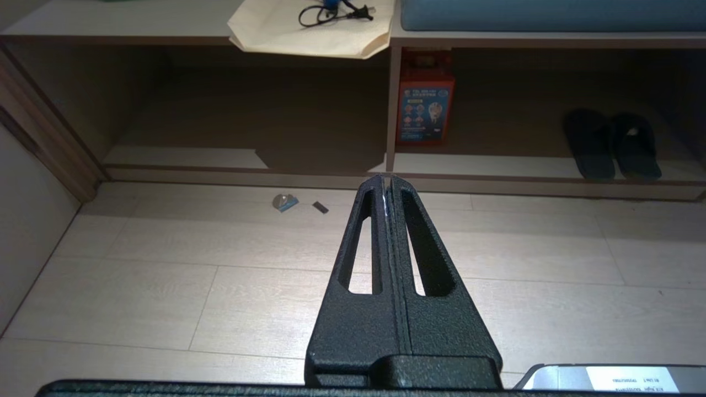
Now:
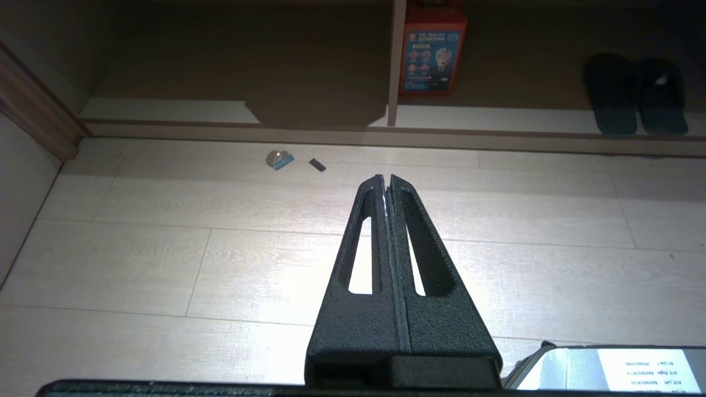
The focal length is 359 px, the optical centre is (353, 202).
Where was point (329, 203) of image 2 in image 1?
[331, 242]
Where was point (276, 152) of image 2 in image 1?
[281, 195]
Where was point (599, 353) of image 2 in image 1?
[587, 370]
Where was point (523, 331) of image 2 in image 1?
[520, 365]
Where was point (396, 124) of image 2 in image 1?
[393, 170]
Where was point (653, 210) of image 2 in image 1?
[639, 249]
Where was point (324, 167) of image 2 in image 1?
[327, 210]
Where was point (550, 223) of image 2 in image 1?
[541, 261]
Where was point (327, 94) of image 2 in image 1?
[330, 143]
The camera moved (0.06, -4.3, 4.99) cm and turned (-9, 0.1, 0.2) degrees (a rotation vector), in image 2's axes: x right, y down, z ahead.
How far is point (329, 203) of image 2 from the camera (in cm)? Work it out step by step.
In image 1: (331, 242)
Lens distortion: small
Without the rotation = (331, 242) rotated by (9, -0.1, -0.2) degrees = (331, 186)
Disparity in y = 186 - 203 = -17 px
Pixels from centre = 186 - 202 = -16 px
Depth = (focal length * move down - pixels from centre * move ahead) / disparity = (359 * (-4.3) - (-16) * 4.99) / (-17) = (-1543.7 - (-79.84)) / (-17) = -1463.86 / (-17) = 86.1 cm
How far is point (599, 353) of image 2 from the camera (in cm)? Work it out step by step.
In image 1: (587, 370)
Lens distortion: small
Without the rotation = (587, 370) rotated by (9, -0.1, -0.2) degrees = (573, 305)
Disparity in y = 305 - 353 = -48 px
Pixels from centre = 305 - 202 = 103 px
Depth = (focal length * move down - pixels from centre * move ahead) / disparity = (359 * (-4.3) - 103 * 4.99) / (-48) = (-1543.7 - 513.97) / (-48) = -2057.67 / (-48) = 42.9 cm
